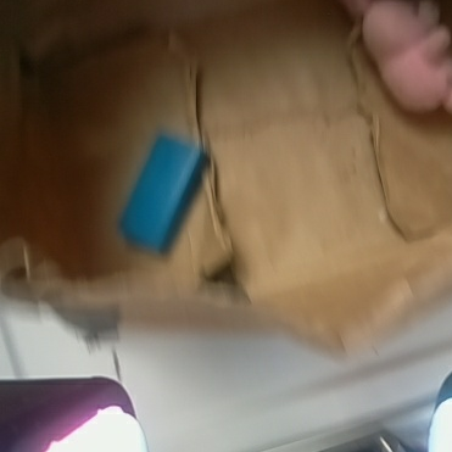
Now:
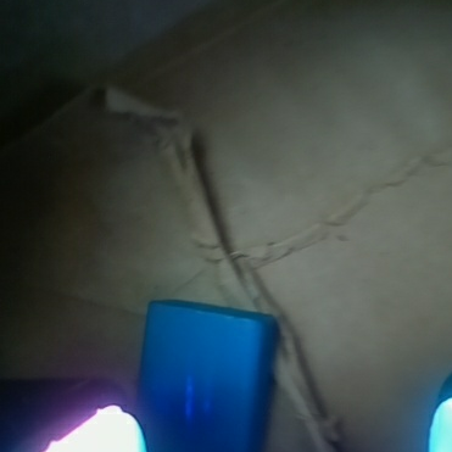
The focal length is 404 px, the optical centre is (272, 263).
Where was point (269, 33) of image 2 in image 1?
[249, 33]
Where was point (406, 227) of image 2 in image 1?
[283, 141]
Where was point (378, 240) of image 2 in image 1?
[268, 143]
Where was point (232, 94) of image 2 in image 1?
[222, 55]
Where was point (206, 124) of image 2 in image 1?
[206, 65]
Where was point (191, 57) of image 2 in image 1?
[209, 32]
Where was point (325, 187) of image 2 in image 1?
[252, 111]
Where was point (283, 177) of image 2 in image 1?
[234, 100]
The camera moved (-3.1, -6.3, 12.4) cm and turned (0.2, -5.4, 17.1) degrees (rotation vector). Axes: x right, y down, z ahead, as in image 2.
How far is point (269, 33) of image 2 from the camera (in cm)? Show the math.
Same point in image 1: (249, 33)
Lens distortion: too large to triangulate
Depth ≈ 11.5 cm
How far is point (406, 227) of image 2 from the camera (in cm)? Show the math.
Same point in image 1: (283, 141)
Lens distortion: small
Corrected for the turn = (283, 141) rotated by (-0.2, 5.4, -17.1) degrees = (284, 139)
Parallax in x = 284 − 406 = -122 px
Pixels from centre = 284 − 272 = 12 px
Depth = (focal length × move right − pixels from centre × move ahead) / parallax = (404 × (-3.1) − 12 × 12.4) / (-122) = (-1252.4 − 148.8) / (-122) = -1401.2 / (-122) = 11.5 cm
